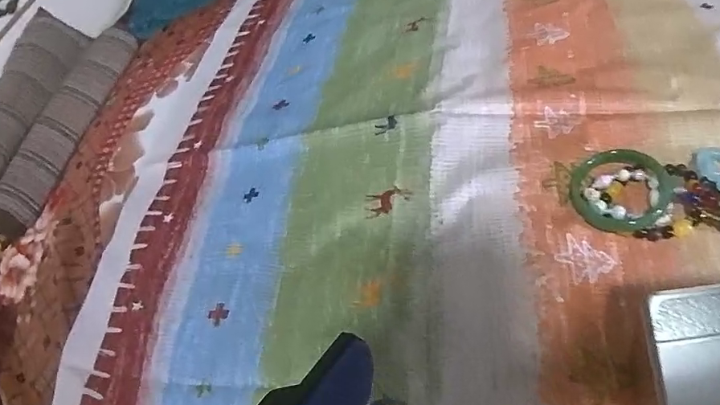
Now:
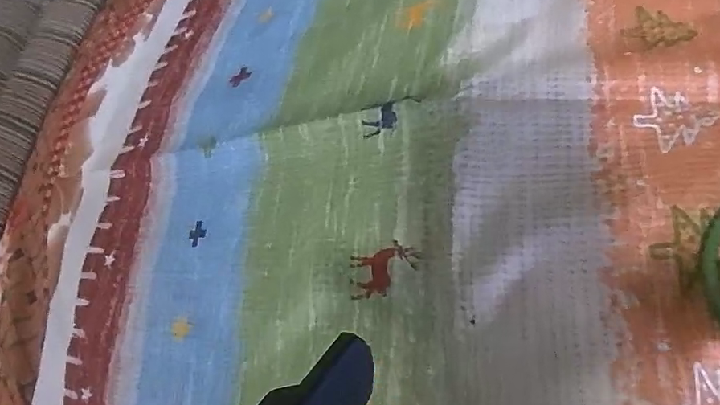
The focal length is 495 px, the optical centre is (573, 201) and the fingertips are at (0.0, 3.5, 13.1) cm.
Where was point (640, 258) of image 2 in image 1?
[536, 187]
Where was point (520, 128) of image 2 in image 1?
[470, 127]
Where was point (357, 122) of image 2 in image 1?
[371, 126]
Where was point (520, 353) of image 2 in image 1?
[468, 235]
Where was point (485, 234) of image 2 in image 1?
[449, 179]
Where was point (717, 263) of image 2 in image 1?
[580, 187]
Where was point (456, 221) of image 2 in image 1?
[432, 173]
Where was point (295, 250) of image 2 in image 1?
[327, 195]
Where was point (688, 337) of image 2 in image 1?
[563, 223]
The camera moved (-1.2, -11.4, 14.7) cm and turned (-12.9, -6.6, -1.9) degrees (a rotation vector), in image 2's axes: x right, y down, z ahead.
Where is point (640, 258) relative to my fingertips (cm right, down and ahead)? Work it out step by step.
Match in image 1: (536, 187)
Lens distortion: small
Without the rotation = (536, 187) rotated by (12.9, 6.6, 1.9) degrees = (595, 73)
Disparity in y = 73 - 258 = -185 px
Pixels from centre = 73 - 201 = -128 px
Depth = (focal length * move down - pixels from centre * move ahead) / disparity = (495 * (-11.4) - (-128) * 14.7) / (-185) = (-5643 - (-1881.6)) / (-185) = -3761.4 / (-185) = 20.3 cm
Right of the camera = (x - centre x) * depth / focal length = (640 - 573) * 20.3 / 495 = 2.7 cm
Down from the camera = (y - centre y) * depth / focal length = (258 - 201) * 20.3 / 495 = 2.3 cm
From the fingertips = (right, down, depth) - fingertips = (2.7, 2.3, 20.3) - (0.0, 3.5, 13.1) = (2.7, -1.2, 7.2) cm
Would closing now pinch that exact spot? no
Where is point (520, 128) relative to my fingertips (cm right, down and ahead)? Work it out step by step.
Match in image 1: (470, 127)
Lens distortion: small
Without the rotation = (470, 127) rotated by (12.9, 6.6, 1.9) degrees = (529, 7)
Disparity in y = 7 - 128 = -121 px
Pixels from centre = 7 - 201 = -194 px
Depth = (focal length * move down - pixels from centre * move ahead) / disparity = (495 * (-11.4) - (-194) * 14.7) / (-121) = (-5643 - (-2851.8)) / (-121) = -2791.2 / (-121) = 23.1 cm
Right of the camera = (x - centre x) * depth / focal length = (520 - 573) * 23.1 / 495 = -2.5 cm
Down from the camera = (y - centre y) * depth / focal length = (128 - 201) * 23.1 / 495 = -3.4 cm
From the fingertips = (right, down, depth) - fingertips = (-2.5, -3.4, 23.1) - (0.0, 3.5, 13.1) = (-2.5, -6.9, 10.0) cm
Would closing now pinch that exact spot? no
